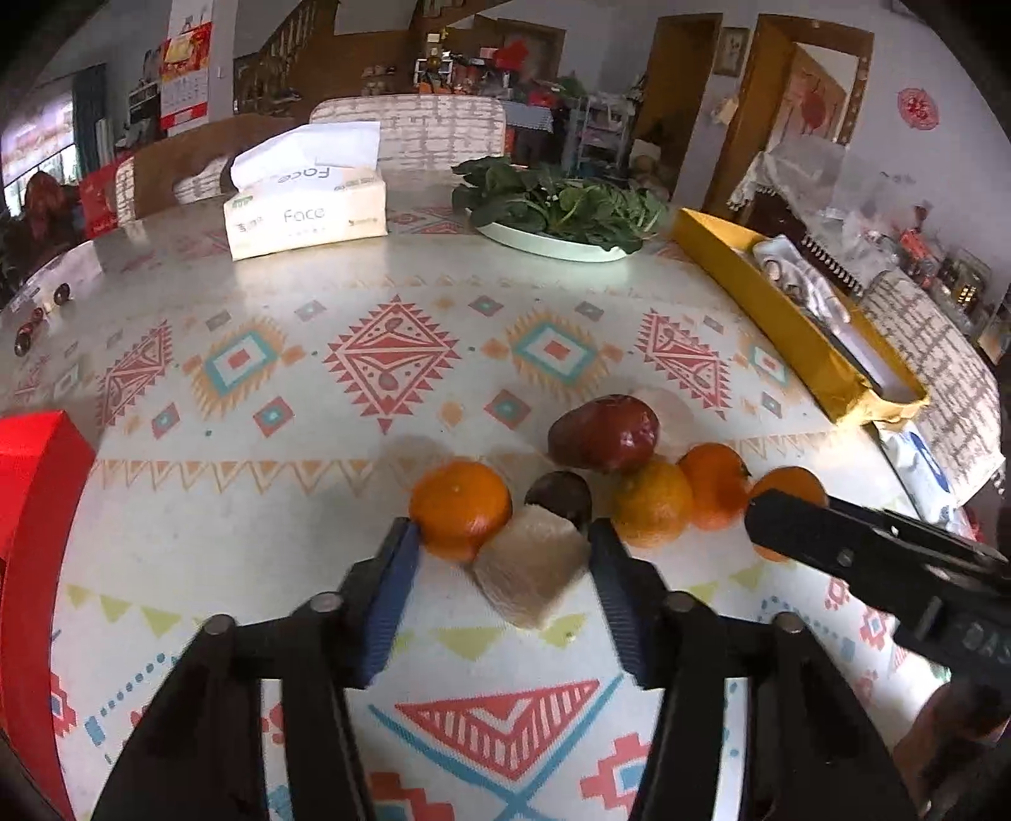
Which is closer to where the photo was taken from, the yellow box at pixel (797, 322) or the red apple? The red apple
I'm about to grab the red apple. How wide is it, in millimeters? Approximately 28 mm
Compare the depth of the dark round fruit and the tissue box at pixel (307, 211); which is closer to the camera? The dark round fruit
